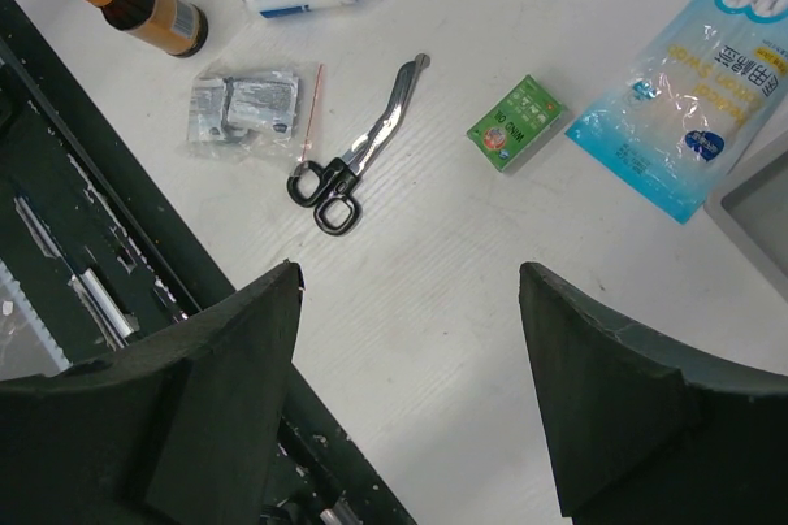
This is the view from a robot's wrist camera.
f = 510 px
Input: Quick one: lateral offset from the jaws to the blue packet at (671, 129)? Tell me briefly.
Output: Best guess: 6.4in to the right.
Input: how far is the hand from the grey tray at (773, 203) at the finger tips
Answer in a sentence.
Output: That's about 10.6in.
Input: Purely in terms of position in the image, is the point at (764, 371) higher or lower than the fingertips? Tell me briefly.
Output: In the image, the point at (764, 371) appears lower than the fingertips.
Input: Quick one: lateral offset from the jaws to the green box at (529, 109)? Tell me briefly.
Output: Estimate: 3.0in to the right.
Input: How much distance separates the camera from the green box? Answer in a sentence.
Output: It's roughly 12.8in from the lens.
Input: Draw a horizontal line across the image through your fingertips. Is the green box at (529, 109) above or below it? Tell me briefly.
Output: The green box at (529, 109) appears above the fingertips in the image.
